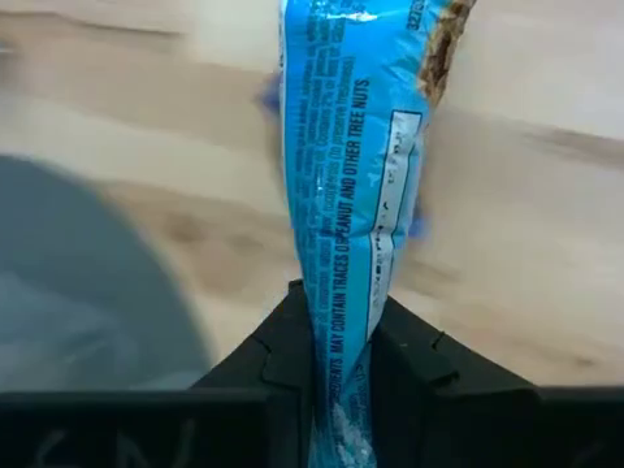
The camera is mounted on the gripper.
Looking at this photo, what's the depth of the point at [289, 377]? Give it in millimeters. -> 62mm
How far does the point at [586, 170] lie from the point of view of this shot? Give it in millimeters. -> 183mm
is the point at [85, 24] behind the point at [311, 51] depth-wise -> yes
